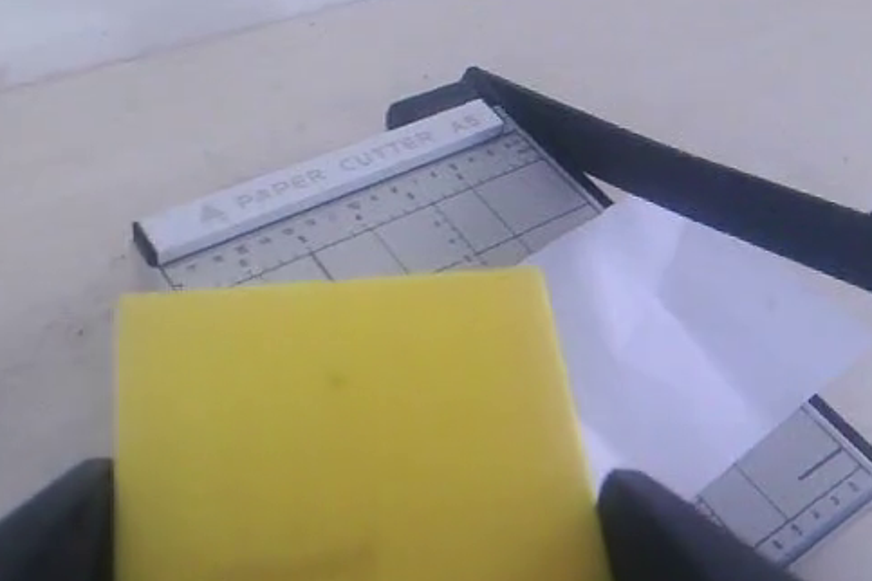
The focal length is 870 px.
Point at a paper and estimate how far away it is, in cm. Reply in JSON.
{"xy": [694, 338], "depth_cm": 32.3}
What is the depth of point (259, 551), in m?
0.103
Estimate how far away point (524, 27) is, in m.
0.500
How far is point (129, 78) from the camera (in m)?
0.432
